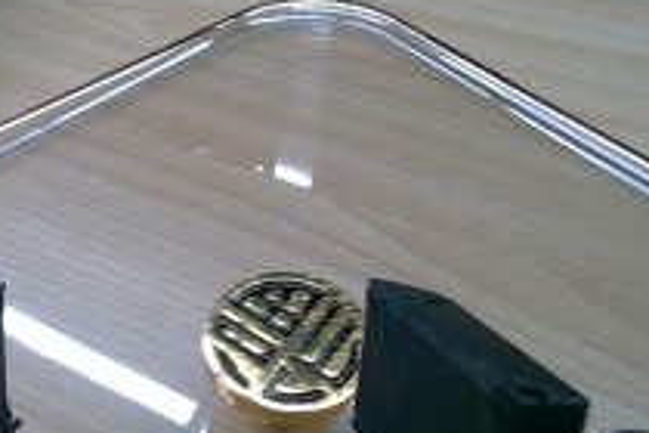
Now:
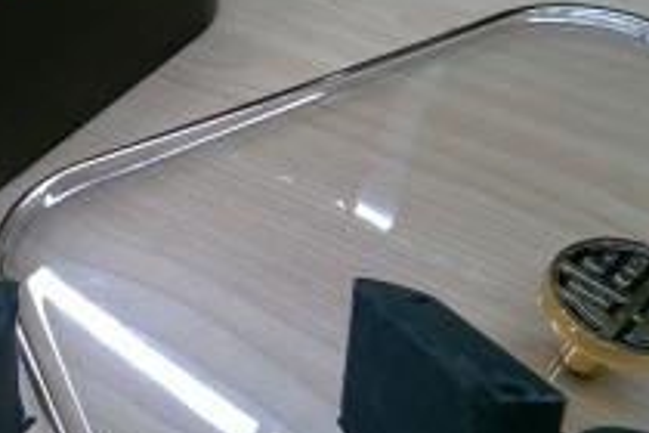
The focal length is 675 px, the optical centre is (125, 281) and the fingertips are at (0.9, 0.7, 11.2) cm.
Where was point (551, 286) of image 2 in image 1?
[209, 335]
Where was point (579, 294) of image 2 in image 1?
[232, 342]
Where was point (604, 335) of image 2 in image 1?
[253, 389]
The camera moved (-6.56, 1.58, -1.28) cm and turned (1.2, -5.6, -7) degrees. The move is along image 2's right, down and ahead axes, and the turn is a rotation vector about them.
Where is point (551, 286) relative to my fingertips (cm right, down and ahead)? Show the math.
In image 1: (209, 335)
Lens distortion: small
Without the rotation = (209, 335) rotated by (-1.2, 5.6, 7) degrees = (269, 364)
Parallax in x = 269 - 551 = -282 px
Pixels from centre = 269 - 125 = 144 px
Depth = (focal length · move right - pixels from centre · move ahead) / parallax = (675 · (-6.56) - 144 · (-1.28)) / (-282) = (-4428 - (-184.32)) / (-282) = -4243.68 / (-282) = 15.0 cm
Right of the camera = (x - centre x) · depth / focal length = (551 - 125) · 15.0 / 675 = 9.5 cm
Down from the camera = (y - centre y) · depth / focal length = (286 - 281) · 15.0 / 675 = 0.1 cm
From the fingertips = (right, down, depth) - fingertips = (9.5, 0.1, 15.0) - (0.9, 0.7, 11.2) = (8.6, -0.6, 3.8) cm
Would closing now pinch that exact spot? no
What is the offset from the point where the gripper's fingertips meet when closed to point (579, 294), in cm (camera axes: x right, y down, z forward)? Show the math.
In image 1: (232, 342)
Lens distortion: small
Without the rotation = (232, 342) rotated by (-1.2, 5.6, 7) degrees = (292, 375)
Parallax in x = 292 - 579 = -287 px
Pixels from centre = 292 - 125 = 167 px
Depth = (focal length · move right - pixels from centre · move ahead) / parallax = (675 · (-6.56) - 167 · (-1.28)) / (-287) = (-4428 - (-213.76)) / (-287) = -4214.24 / (-287) = 14.7 cm
Right of the camera = (x - centre x) · depth / focal length = (579 - 125) · 14.7 / 675 = 9.9 cm
Down from the camera = (y - centre y) · depth / focal length = (294 - 281) · 14.7 / 675 = 0.3 cm
From the fingertips = (right, down, depth) - fingertips = (9.9, 0.3, 14.7) - (0.9, 0.7, 11.2) = (9.0, -0.4, 3.5) cm
Would closing now pinch that exact spot? no
